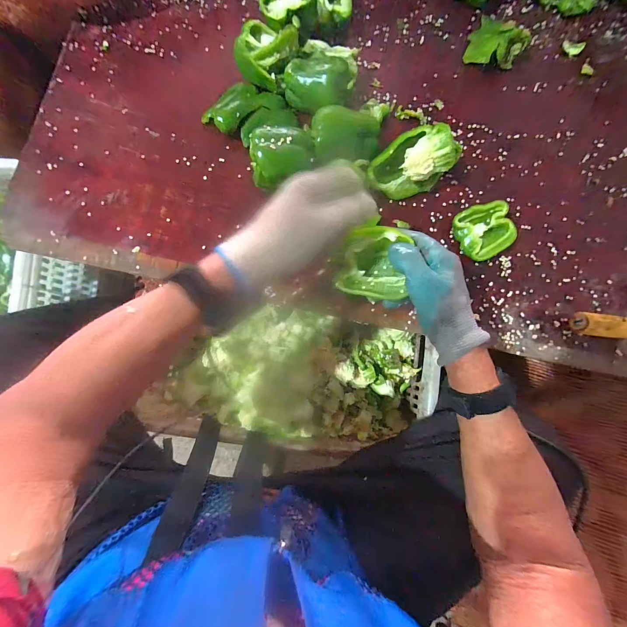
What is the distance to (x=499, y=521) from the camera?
265 mm

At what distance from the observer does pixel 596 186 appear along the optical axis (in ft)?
1.48

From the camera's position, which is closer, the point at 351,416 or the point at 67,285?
the point at 351,416

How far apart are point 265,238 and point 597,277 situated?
0.50 m

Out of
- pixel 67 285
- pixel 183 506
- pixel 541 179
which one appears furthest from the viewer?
pixel 67 285

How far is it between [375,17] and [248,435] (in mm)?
711

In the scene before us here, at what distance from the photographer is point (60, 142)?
43.7 centimetres

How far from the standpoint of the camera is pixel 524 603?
23.1cm

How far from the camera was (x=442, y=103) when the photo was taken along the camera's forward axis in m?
0.46

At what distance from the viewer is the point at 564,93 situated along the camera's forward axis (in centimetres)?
46.8

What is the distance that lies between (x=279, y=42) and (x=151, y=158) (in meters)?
0.25

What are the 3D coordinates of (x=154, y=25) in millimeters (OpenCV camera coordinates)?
(-256, -464, 467)

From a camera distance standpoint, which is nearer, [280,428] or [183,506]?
[183,506]

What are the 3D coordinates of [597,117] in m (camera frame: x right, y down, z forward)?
(0.453, -0.312, 0.463)

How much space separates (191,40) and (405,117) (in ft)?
1.20

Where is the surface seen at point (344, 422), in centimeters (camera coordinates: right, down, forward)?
(5.7, 20.1, 53.6)

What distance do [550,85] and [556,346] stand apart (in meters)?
0.42

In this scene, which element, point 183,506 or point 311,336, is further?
point 311,336

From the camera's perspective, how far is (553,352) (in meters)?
0.42

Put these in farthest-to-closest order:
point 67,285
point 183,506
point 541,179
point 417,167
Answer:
point 67,285, point 541,179, point 417,167, point 183,506

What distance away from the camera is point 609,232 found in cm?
44.4

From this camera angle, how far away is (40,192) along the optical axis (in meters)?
0.42

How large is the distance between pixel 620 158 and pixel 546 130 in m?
0.12
